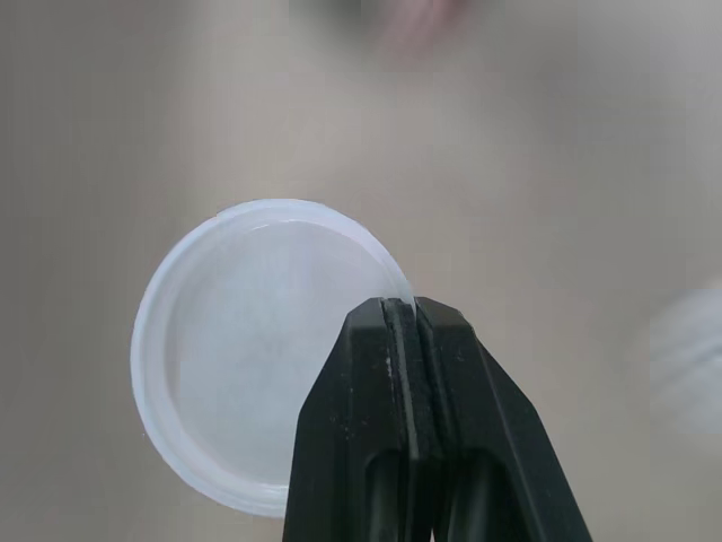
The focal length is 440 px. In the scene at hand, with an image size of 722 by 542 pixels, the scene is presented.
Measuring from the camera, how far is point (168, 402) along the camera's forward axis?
0.09 m

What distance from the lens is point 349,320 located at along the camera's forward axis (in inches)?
3.18

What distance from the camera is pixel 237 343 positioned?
0.326 feet

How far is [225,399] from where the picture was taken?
0.10 metres

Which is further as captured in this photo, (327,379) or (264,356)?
(264,356)

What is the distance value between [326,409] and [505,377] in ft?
0.09

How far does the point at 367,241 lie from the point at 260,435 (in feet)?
0.16

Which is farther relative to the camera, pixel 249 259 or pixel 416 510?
pixel 249 259

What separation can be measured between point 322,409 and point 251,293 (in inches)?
1.76

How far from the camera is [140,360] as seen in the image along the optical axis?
93 mm

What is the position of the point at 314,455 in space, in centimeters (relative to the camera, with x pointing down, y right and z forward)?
(2.4, -0.7, 5.8)

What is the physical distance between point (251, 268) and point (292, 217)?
1.5 cm

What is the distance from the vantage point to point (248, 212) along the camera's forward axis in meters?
0.10

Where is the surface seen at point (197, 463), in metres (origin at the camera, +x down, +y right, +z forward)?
(0.040, -0.035, 0.091)

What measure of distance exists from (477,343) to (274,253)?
0.167 feet

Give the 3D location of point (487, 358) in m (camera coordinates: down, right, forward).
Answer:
(0.014, 0.019, 0.070)

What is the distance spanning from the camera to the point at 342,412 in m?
0.06

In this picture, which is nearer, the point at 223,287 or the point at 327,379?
the point at 327,379

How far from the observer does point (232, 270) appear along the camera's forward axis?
3.92 inches

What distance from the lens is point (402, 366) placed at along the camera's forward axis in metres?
0.07
